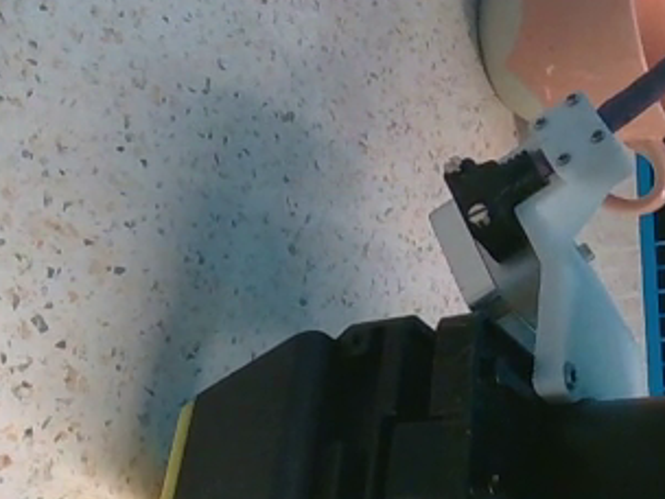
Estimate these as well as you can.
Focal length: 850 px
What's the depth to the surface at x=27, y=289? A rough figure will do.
It's 19 centimeters away.
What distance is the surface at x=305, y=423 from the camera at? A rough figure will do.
18 centimeters from the camera.
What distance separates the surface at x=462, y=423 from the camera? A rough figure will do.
I'd say 16 centimeters.
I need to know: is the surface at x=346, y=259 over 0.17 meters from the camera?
yes
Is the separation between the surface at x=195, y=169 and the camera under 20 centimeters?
no
